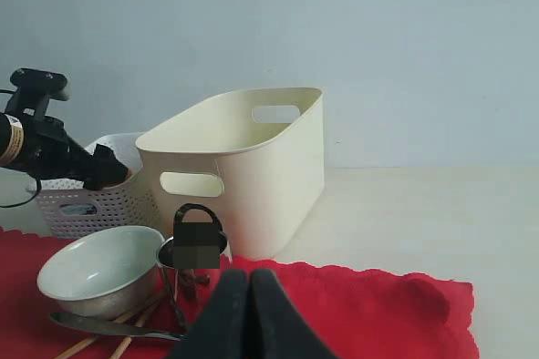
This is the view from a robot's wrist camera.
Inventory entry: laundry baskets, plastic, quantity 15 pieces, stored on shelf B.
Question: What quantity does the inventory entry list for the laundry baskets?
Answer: 15 pieces

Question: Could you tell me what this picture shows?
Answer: A pale table with a red cloth holding a bowl, a small metal container, utensils and two plastic baskets, with a black robotic arm or gripper reaching in at the left and dark gripper fingers at the bottom edge.

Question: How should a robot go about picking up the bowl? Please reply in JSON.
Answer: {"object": "bowl", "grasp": "pinch the rim gently from above", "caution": "keep it level and avoid knocking the utensils beside it"}

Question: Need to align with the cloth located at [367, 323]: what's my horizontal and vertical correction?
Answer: Right by 9.9 centimetres, down by 16.2 centimetres

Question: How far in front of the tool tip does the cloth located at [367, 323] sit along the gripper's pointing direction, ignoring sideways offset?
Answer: 19.5 centimetres

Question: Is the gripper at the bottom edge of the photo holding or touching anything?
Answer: It doesn't appear to be holding anything.

